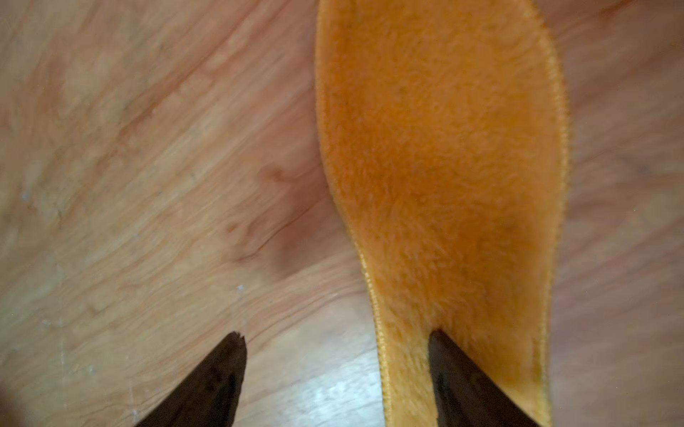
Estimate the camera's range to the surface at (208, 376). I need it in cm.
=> Looks like 7 cm.
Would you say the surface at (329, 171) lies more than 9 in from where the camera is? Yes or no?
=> no
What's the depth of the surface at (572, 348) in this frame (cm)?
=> Somewhere near 8 cm.
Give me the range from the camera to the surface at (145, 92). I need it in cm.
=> Estimated at 13 cm.
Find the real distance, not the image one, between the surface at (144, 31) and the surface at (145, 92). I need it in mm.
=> Estimated: 28 mm.
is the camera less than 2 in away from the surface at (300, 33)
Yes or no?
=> no
